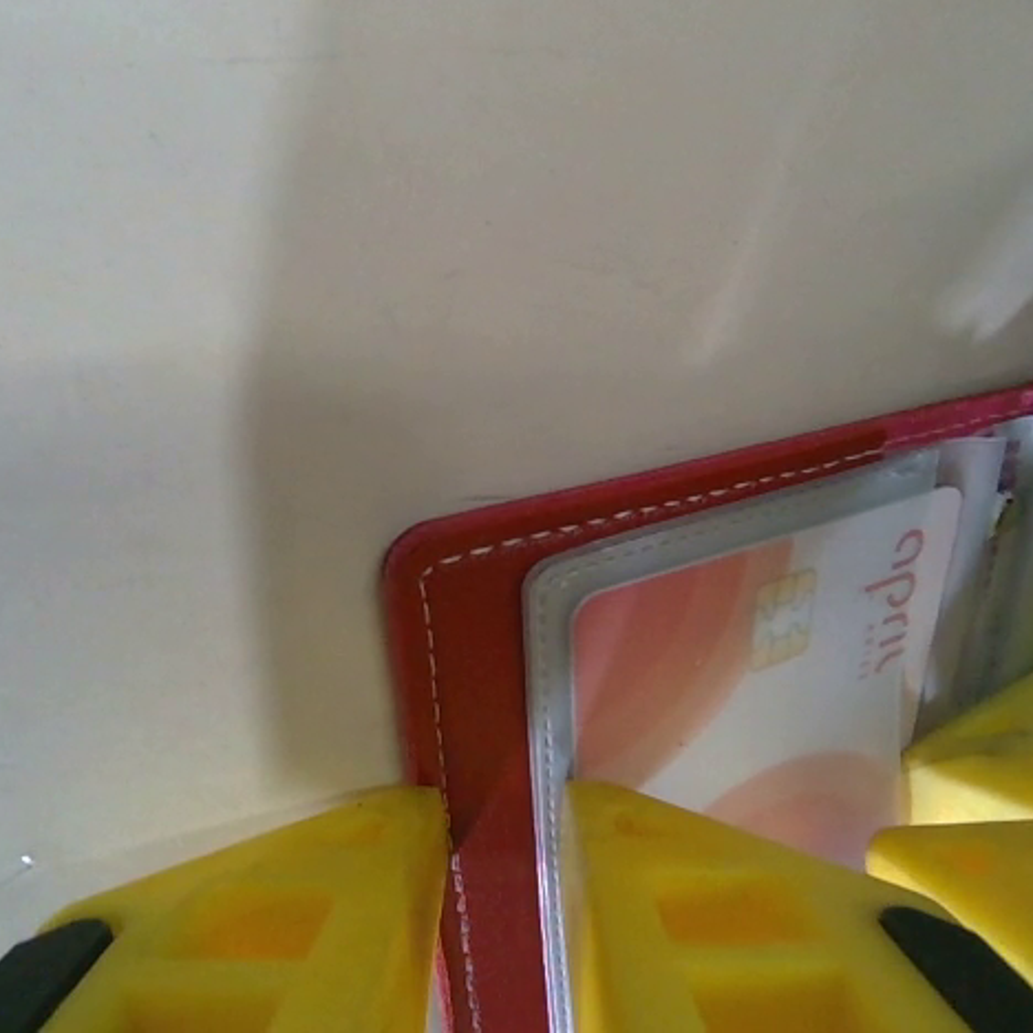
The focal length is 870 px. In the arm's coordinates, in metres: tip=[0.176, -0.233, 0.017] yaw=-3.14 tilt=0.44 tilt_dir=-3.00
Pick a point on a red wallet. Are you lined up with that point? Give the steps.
Red wallet: pixel (455, 570)
Where the gripper would land: (492, 824)
Error right in the picture ≈ -0.003 m
Error up in the picture ≈ 0.030 m
Picture right, in the arm's axes = (cos(yaw), sin(yaw)) = (cos(-3.14), sin(-3.14)) = (-1.000, -0.002)
Picture up, in the arm's axes = (-sin(yaw), cos(yaw)) = (0.002, -1.000)
Move = error right × picture right + error up × picture up = -0.003 × (-1.000, -0.002) + 0.030 × (0.002, -1.000) = (0.003, -0.030) m
Goal = tip + move = (0.176, -0.233) + (0.003, -0.030) = (0.179, -0.263) m
Distance to move = √(0.003² + (-0.030)²) = 0.030 m
Lined up (within 0.02 m)? 0.030 ≥ 0.02, so no
